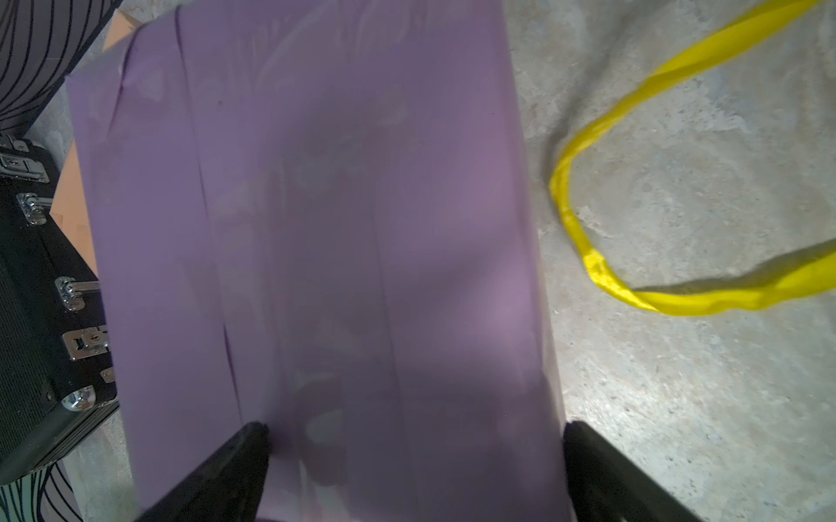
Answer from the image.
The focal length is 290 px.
my fingertips and the yellow ribbon at column 741, row 40, less than 0.2 meters apart? -> nope
